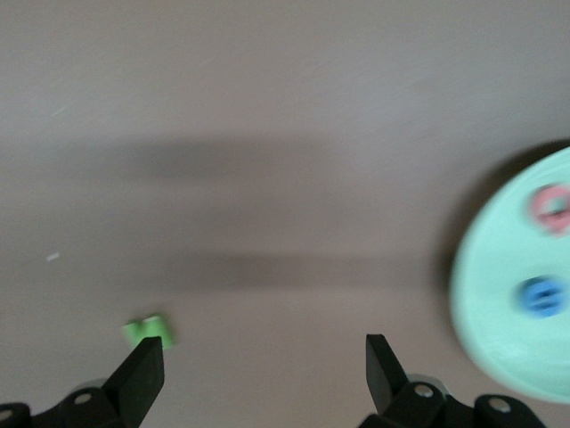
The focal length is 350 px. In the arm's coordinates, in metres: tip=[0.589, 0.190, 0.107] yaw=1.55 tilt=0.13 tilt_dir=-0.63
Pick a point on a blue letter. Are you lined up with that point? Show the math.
Blue letter: at (541, 296)
Where the gripper would land: (282, 260)
Error right in the picture ~ 0.197 m
Error up in the picture ~ -0.025 m
Picture right, in the arm's axes = (cos(yaw), sin(yaw)) = (cos(1.55), sin(1.55)) = (0.021, 1.000)
Picture up, in the arm's axes = (-sin(yaw), cos(yaw)) = (-1.000, 0.021)
Move = error right * picture right + error up * picture up = 0.197 * (0.021, 1.000) + (-0.025) * (-1.000, 0.021) = (0.029, 0.196) m
Goal = tip + move = (0.589, 0.190) + (0.029, 0.196) = (0.618, 0.386) m
Length of the move = sqrt(0.029**2 + 0.196**2) = 0.198 m
Lined up (within 0.02 m)? 0.198 >= 0.02, so no
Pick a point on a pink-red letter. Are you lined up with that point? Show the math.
Pink-red letter: at (549, 207)
Where the gripper would land: (282, 260)
Error right in the picture ~ 0.195 m
Error up in the picture ~ 0.043 m
Picture right, in the arm's axes = (cos(yaw), sin(yaw)) = (cos(1.55), sin(1.55)) = (0.021, 1.000)
Picture up, in the arm's axes = (-sin(yaw), cos(yaw)) = (-1.000, 0.021)
Move = error right * picture right + error up * picture up = 0.195 * (0.021, 1.000) + 0.043 * (-1.000, 0.021) = (-0.039, 0.196) m
Goal = tip + move = (0.589, 0.190) + (-0.039, 0.196) = (0.550, 0.386) m
Length of the move = sqrt((-0.039)**2 + 0.196**2) = 0.200 m
Lined up (within 0.02 m)? 0.200 >= 0.02, so no
